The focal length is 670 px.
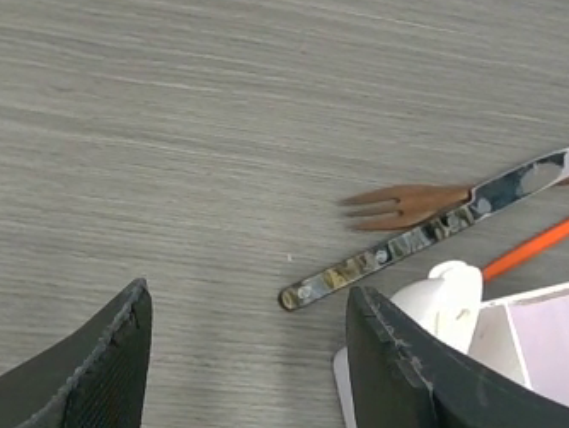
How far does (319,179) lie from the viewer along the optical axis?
1.190ft

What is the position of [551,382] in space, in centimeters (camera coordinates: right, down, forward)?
(12.7, 8.0, 31.8)

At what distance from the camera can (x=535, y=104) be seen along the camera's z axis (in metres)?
0.410

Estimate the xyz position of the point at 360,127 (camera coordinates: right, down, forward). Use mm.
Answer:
(42, -49, 378)

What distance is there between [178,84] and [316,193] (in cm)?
9.5

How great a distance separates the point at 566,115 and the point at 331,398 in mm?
229

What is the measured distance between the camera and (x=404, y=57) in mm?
400

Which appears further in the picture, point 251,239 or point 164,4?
point 164,4

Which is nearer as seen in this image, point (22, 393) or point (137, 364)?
point (22, 393)

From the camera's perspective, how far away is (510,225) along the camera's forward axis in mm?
380

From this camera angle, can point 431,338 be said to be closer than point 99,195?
Yes

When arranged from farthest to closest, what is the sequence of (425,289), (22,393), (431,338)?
(425,289), (431,338), (22,393)

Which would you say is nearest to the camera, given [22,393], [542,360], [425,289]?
[22,393]

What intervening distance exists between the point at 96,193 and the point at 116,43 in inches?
3.42

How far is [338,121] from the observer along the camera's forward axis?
0.376 metres

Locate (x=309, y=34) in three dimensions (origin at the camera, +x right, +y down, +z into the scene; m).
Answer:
(0.014, -0.104, 0.390)

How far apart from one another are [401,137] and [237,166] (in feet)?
0.317

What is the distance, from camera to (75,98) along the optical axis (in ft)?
1.139

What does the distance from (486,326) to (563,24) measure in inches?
10.06

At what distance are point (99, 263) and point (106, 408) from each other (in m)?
0.230

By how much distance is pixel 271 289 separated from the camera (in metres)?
0.338

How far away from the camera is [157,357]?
12.43 inches

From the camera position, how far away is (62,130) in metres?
0.340
